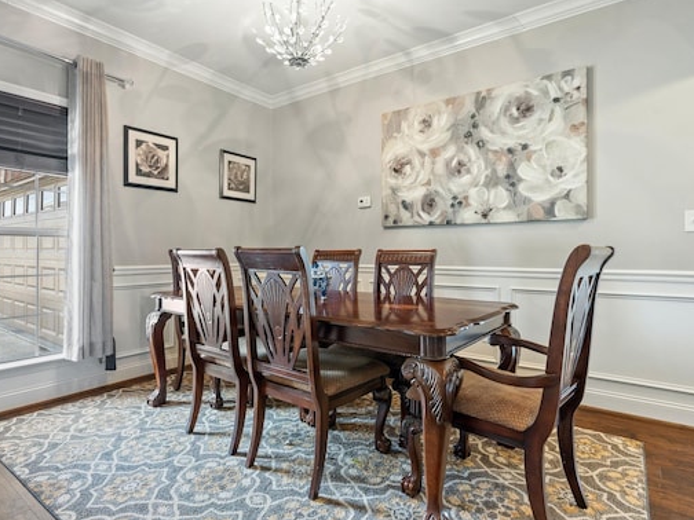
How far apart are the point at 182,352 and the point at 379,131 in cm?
251

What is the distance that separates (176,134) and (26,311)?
6.03 feet

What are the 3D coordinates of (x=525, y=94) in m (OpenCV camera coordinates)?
(1.26, -1.19, 2.97)

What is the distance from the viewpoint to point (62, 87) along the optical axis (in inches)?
104

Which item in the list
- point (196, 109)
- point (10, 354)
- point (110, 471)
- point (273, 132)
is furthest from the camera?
point (273, 132)

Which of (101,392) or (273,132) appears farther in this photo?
(273,132)

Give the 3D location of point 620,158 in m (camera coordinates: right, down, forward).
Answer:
(1.74, -0.65, 2.72)

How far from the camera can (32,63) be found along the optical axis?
8.16 ft

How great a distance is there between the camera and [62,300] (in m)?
2.74

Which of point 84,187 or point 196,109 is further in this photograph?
point 196,109

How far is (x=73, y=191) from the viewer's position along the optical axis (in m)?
2.62

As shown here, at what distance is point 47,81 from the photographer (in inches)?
101

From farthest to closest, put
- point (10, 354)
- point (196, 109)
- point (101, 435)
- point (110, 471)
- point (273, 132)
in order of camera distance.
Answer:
point (273, 132) > point (196, 109) > point (10, 354) > point (101, 435) > point (110, 471)

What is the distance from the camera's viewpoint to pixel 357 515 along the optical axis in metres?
1.55

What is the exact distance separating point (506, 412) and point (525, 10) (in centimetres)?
280

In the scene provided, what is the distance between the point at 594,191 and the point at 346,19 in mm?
2085

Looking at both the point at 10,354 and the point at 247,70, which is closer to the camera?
the point at 10,354

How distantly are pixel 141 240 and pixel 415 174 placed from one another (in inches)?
92.6

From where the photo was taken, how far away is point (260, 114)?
427 cm

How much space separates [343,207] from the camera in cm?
389

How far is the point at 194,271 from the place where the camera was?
2.06m

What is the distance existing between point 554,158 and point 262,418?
2.53m

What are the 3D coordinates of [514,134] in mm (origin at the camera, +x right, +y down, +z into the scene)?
(1201, -919, 3008)
